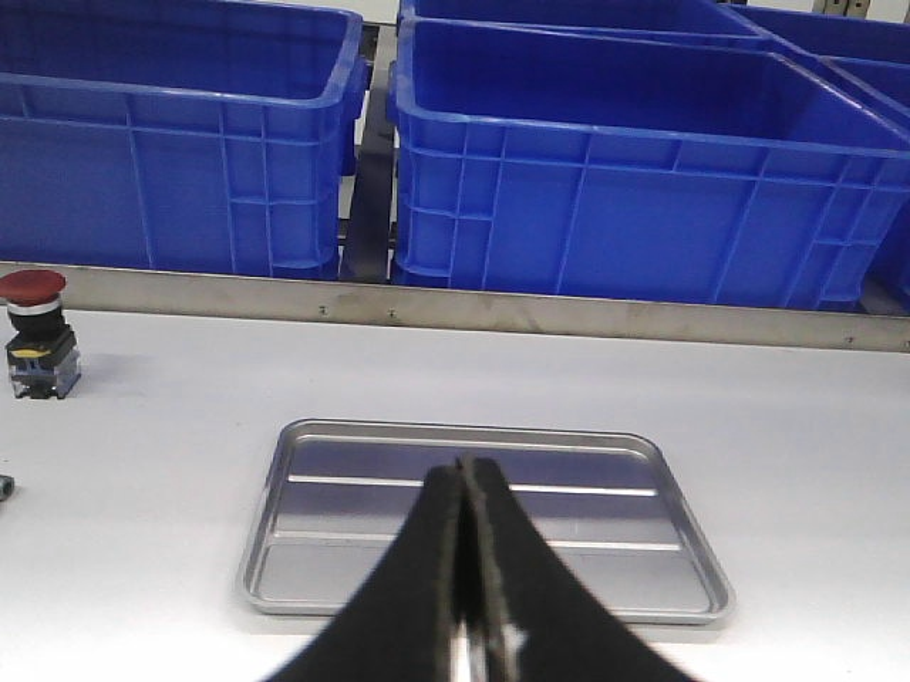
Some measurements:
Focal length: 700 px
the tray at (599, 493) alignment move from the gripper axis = Right by 0.082 metres and down by 0.165 metres
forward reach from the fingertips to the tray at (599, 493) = 0.252 metres
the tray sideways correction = Right by 0.082 metres
